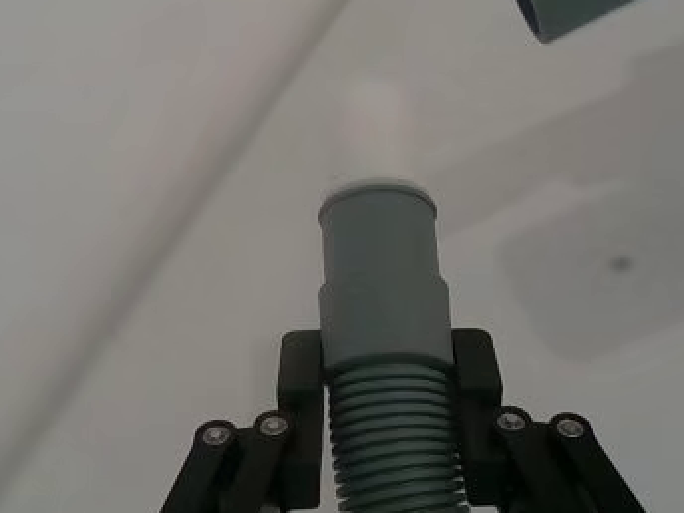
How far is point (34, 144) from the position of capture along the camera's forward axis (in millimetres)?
291

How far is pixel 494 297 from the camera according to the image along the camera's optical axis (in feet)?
0.73

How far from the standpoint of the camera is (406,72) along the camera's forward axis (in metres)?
0.28

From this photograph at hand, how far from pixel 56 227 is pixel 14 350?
0.05 m

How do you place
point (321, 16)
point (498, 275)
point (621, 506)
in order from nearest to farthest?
point (621, 506) → point (498, 275) → point (321, 16)

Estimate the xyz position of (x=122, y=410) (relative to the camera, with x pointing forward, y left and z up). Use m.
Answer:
(0.230, 0.064, -0.045)

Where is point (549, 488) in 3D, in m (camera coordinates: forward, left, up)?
(0.119, -0.032, -0.036)

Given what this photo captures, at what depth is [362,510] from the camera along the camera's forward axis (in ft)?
0.43

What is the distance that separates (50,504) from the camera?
0.22m

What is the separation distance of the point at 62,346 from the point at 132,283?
29 millimetres

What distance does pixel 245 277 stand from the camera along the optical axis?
245 mm

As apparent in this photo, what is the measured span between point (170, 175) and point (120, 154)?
2.7cm

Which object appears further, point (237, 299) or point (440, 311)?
point (237, 299)

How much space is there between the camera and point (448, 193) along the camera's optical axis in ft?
0.81

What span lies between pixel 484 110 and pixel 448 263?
6.2cm

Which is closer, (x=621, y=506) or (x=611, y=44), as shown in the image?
(x=621, y=506)

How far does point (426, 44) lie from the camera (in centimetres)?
28.6

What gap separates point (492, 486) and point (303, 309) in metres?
0.11

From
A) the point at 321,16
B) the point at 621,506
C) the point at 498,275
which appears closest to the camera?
the point at 621,506

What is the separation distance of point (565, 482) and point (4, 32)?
0.26 meters

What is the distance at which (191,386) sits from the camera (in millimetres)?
228

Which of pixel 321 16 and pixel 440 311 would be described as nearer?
pixel 440 311

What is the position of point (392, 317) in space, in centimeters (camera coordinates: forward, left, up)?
(14.1, -0.9, -1.1)
